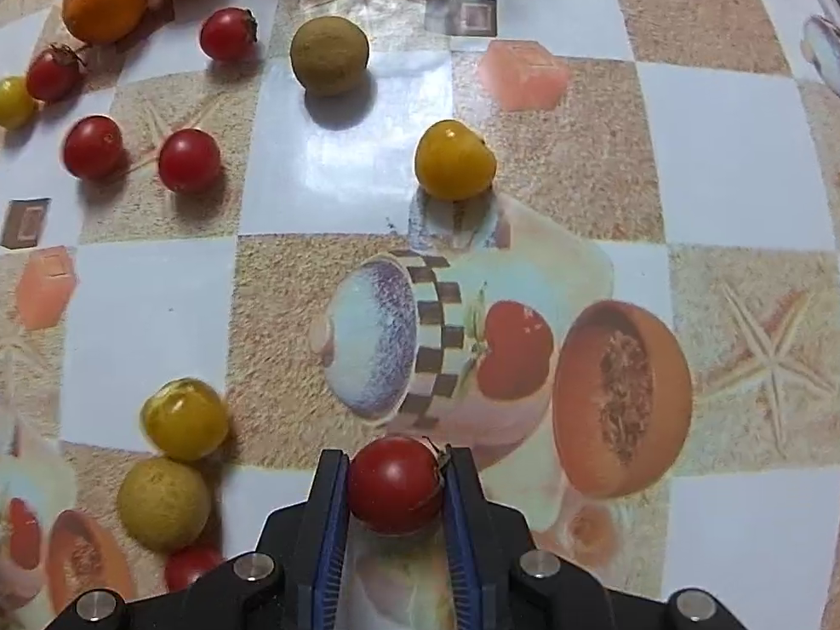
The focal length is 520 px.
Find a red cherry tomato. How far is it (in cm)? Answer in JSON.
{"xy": [395, 484], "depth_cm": 10.3}
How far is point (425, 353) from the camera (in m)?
0.138
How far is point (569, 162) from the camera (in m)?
0.142
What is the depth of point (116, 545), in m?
0.139
